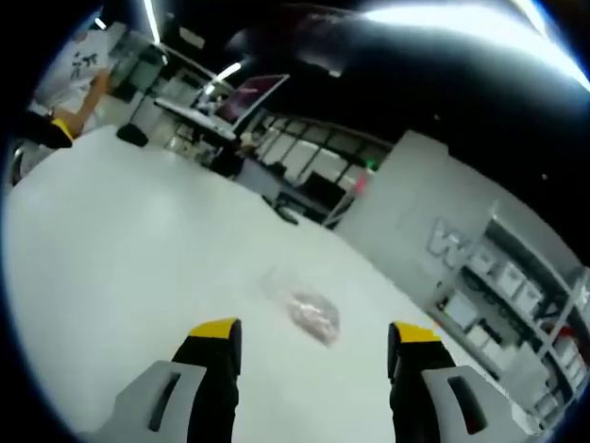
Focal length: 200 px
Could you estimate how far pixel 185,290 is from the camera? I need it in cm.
16.1 cm.
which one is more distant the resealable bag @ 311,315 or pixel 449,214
Pixel 449,214.
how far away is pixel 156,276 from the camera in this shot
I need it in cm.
14.8 cm.
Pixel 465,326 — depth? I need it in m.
1.281 m.
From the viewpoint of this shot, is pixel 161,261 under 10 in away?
Yes.
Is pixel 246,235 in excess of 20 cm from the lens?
Yes.
